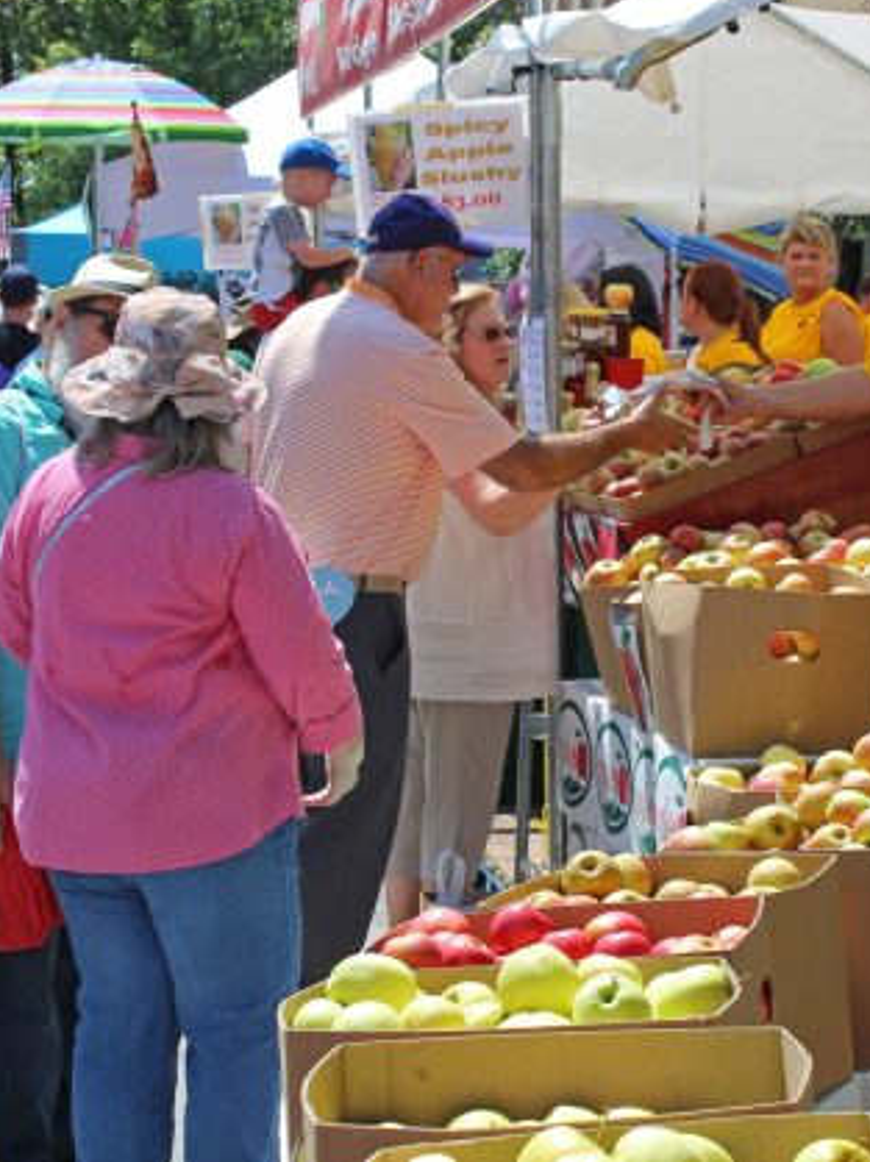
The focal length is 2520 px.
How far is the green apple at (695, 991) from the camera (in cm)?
360.0
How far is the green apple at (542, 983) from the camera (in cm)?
360.0
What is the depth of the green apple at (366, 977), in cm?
360.5
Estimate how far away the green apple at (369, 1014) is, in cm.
348.2
